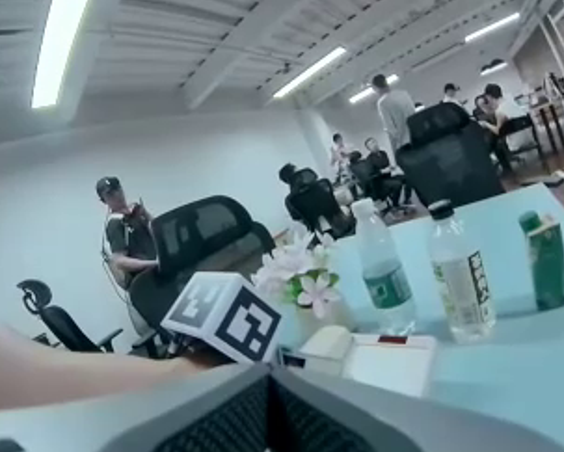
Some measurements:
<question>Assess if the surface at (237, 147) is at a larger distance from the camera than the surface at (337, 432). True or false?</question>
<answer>true</answer>
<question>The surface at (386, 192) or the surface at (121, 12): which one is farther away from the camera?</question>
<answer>surface at (386, 192)</answer>
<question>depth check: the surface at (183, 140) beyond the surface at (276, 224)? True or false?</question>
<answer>false</answer>
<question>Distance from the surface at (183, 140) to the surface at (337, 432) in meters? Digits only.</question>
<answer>3.58</answer>
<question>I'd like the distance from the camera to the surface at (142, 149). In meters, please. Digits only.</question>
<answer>2.89</answer>
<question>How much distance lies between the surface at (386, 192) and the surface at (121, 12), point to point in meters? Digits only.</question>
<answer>3.69</answer>
